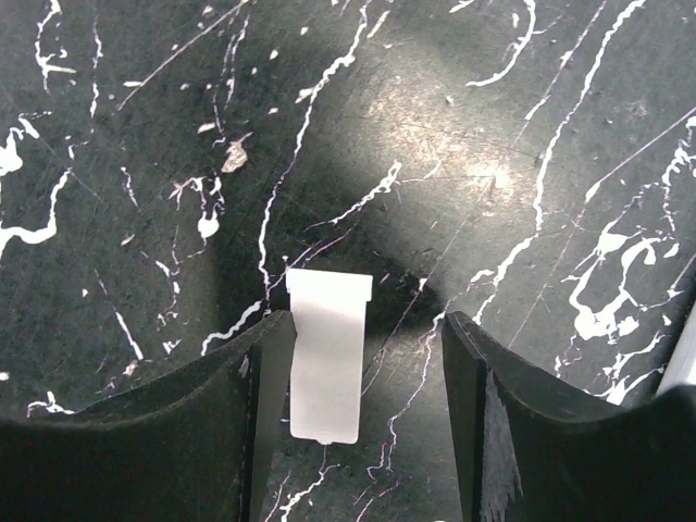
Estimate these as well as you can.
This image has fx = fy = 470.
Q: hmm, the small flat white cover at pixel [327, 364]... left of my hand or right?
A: The answer is left.
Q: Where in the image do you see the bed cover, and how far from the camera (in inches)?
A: The camera can't see the bed cover from here.
